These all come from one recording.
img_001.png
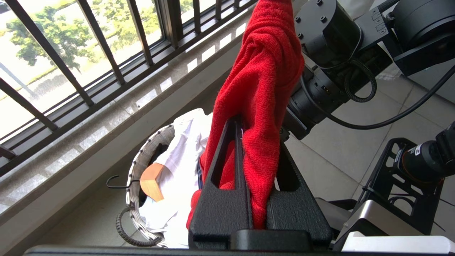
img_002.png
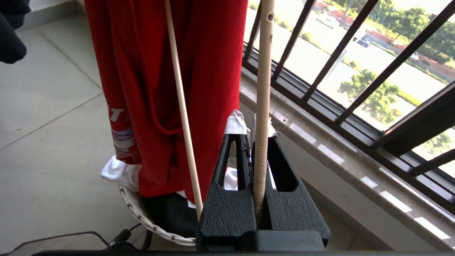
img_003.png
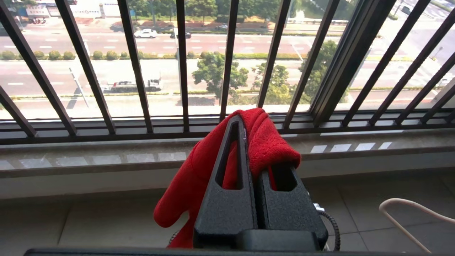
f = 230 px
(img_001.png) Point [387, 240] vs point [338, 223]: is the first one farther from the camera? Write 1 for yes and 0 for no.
0
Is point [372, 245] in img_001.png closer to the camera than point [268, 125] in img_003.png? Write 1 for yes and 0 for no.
0
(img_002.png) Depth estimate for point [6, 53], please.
About 0.453 m.
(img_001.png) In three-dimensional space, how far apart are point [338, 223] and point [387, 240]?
About 0.377 m.
